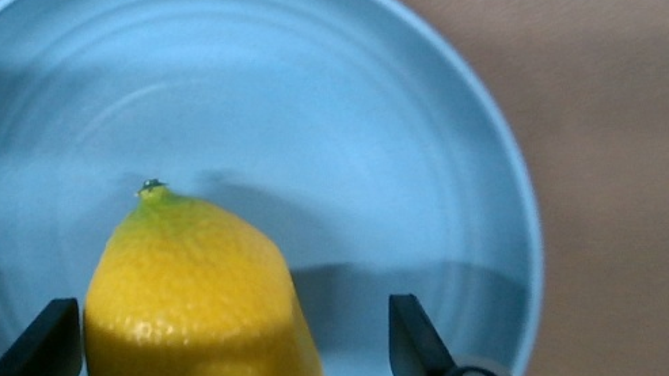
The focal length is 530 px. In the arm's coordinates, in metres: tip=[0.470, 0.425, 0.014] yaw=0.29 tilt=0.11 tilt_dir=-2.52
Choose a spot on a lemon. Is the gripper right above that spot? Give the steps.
Lemon: pixel (200, 346)
Where the gripper would land: (236, 303)
Error right in the image ≈ 0.000 m
Error up in the image ≈ 0.014 m (measured parallel to the ground, though from here the point appears below the landing spot)
Image right, in the arm's axes = (cos(yaw), sin(yaw)) = (cos(0.29), sin(0.29)) = (0.958, 0.286)
Image up, in the arm's axes = (-sin(yaw), cos(yaw)) = (-0.286, 0.958)
Move = error right × image right + error up × image up = 0.000 × (0.958, 0.286) + 0.014 × (-0.286, 0.958) = (-0.004, 0.013) m
Goal = tip + move = (0.470, 0.425) + (-0.004, 0.013) = (0.466, 0.438) m
Length of the move = √((-0.004)² + 0.013²) = 0.014 m
Lined up (within 0.02 m)? 0.014 < 0.02, so yes
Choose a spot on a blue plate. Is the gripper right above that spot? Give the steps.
Blue plate: pixel (242, 72)
Where the gripper would land: (236, 303)
Error right in the image ≈ 0.004 m
Error up in the image ≈ 0.072 m
Image right, in the arm's axes = (cos(yaw), sin(yaw)) = (cos(0.29), sin(0.29)) = (0.958, 0.286)
Image up, in the arm's axes = (-sin(yaw), cos(yaw)) = (-0.286, 0.958)
Move = error right × image right + error up × image up = 0.004 × (0.958, 0.286) + 0.072 × (-0.286, 0.958) = (-0.017, 0.070) m
Goal = tip + move = (0.470, 0.425) + (-0.017, 0.070) = (0.453, 0.495) m
Length of the move = √((-0.017)² + 0.070²) = 0.072 m
Lined up (within 0.02 m)? 0.072 ≥ 0.02, so no
